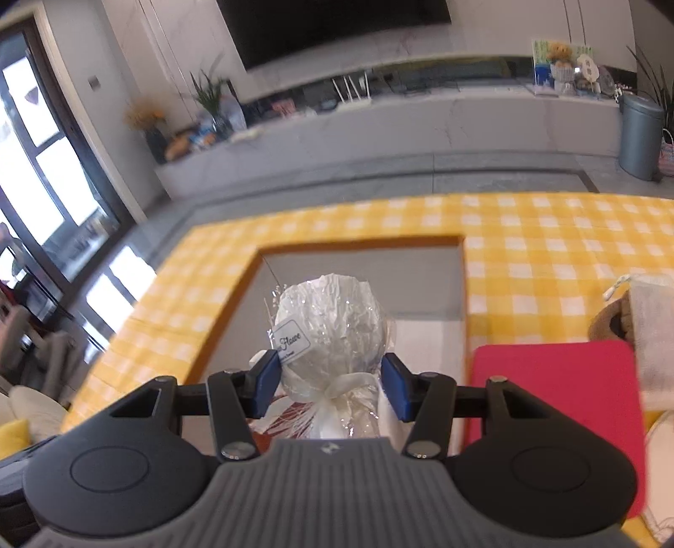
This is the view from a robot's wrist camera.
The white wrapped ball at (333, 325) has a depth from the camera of 129mm.
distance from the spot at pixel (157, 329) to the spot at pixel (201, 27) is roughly 2018mm
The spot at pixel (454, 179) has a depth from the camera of 1273mm.
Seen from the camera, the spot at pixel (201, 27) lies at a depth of 1382mm.
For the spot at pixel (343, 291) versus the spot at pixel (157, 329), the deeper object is the spot at pixel (157, 329).
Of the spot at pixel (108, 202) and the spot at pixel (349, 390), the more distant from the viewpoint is the spot at pixel (108, 202).
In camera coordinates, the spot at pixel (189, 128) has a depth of 2001mm.
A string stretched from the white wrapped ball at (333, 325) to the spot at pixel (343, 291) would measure 16mm.
